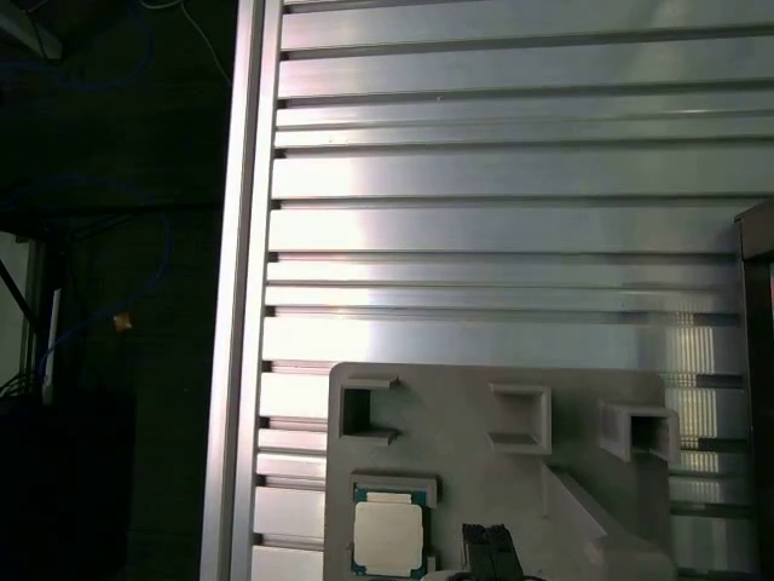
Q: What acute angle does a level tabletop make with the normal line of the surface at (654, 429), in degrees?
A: roughly 8 deg
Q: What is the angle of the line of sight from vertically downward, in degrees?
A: roughly 9 deg
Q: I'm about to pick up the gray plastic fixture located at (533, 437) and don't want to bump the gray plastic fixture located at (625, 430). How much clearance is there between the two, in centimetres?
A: roughly 3.7 cm
